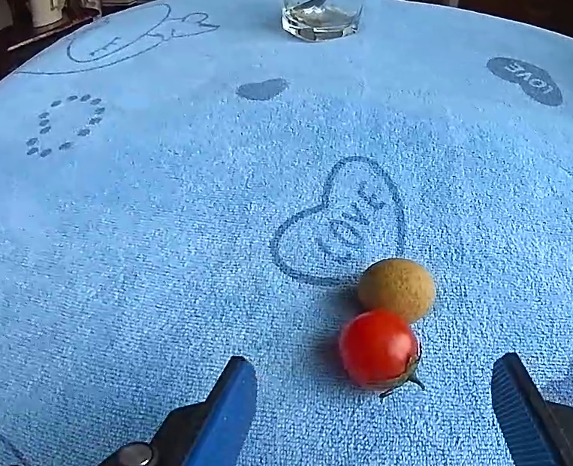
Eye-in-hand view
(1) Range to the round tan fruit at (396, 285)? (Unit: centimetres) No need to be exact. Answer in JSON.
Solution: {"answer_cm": 16}
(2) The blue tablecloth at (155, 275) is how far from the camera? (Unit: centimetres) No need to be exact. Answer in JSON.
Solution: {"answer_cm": 19}
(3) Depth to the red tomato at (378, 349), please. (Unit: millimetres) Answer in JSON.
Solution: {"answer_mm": 143}
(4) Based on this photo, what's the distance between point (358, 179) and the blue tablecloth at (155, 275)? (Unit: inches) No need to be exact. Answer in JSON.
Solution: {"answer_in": 4}
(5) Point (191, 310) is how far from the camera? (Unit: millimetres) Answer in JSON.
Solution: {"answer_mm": 177}
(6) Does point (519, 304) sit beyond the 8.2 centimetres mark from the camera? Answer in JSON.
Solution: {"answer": true}
